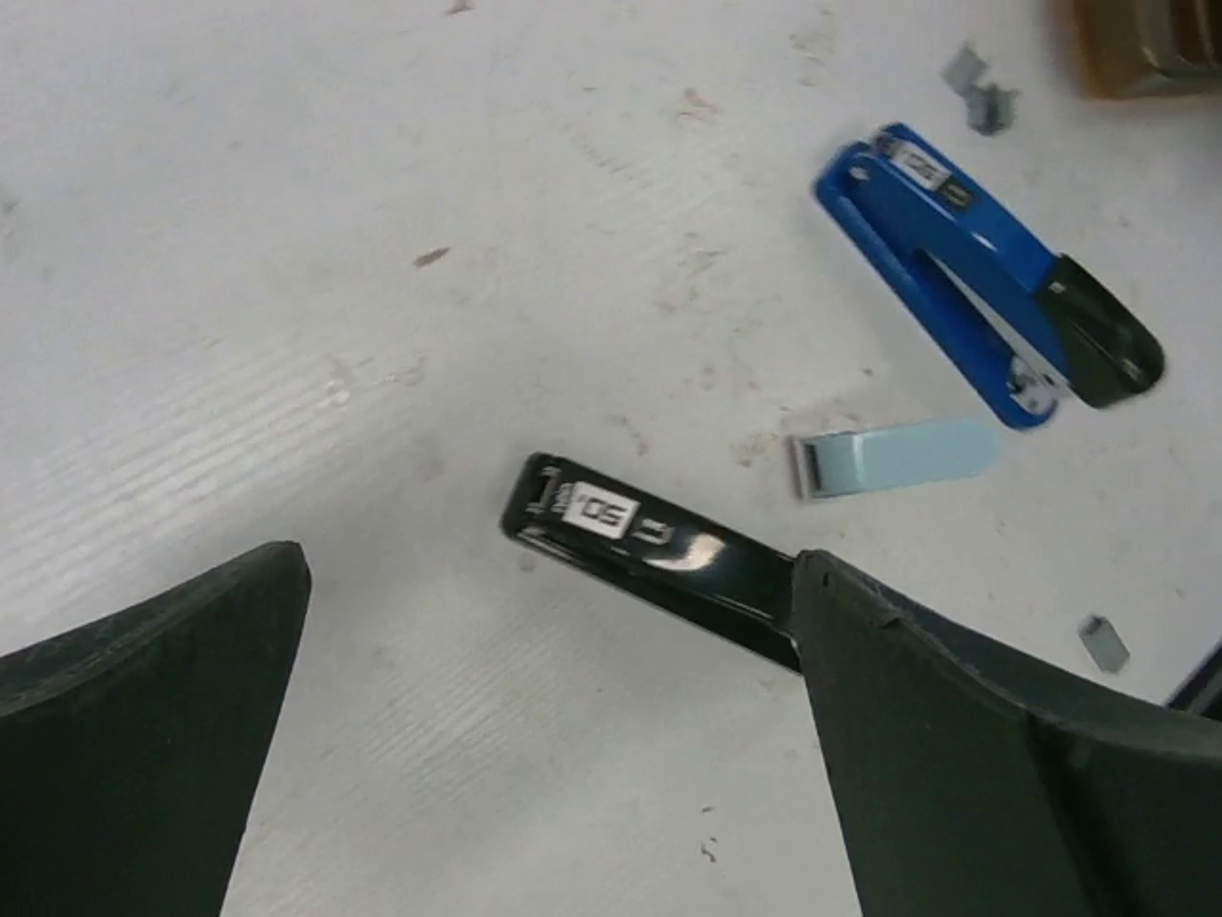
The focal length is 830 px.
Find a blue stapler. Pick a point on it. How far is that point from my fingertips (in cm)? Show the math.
Where the fingertips would meet: pixel (547, 562), depth ≈ 14.9 cm
Blue stapler: pixel (1028, 323), depth ≈ 31.8 cm
Ahead = object depth − fingertip depth = 31.8 − 14.9 = 16.9 cm
Right of the fingertips ≈ 18.1 cm
Down from the fingertips ≈ -7.3 cm
Straight-line distance = √(ahead² + right² + down²) = √(16.9² + 18.1² + (-7.3)²) = 25.8 cm
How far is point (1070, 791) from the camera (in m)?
0.065
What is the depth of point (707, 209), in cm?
32.2
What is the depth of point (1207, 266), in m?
0.424
